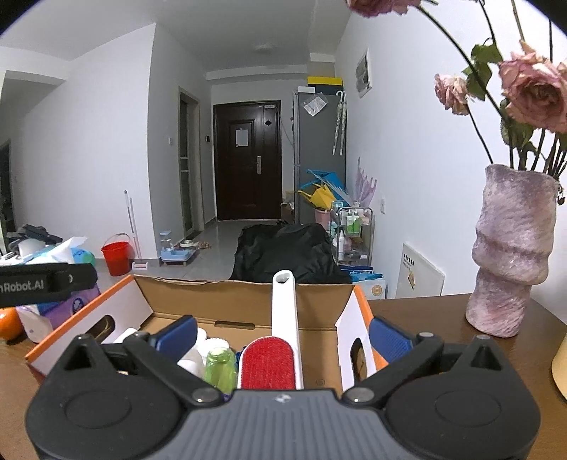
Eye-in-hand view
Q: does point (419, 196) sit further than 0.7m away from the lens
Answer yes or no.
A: Yes.
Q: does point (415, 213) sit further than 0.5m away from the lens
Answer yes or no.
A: Yes.
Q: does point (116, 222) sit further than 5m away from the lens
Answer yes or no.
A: No.
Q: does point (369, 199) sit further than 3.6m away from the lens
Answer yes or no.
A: No.
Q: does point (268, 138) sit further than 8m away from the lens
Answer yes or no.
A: No.
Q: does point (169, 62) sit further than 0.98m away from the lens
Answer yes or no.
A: Yes.
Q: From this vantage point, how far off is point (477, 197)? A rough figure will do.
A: 0.7m, roughly.
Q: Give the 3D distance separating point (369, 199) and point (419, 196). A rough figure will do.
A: Looks like 0.8m.
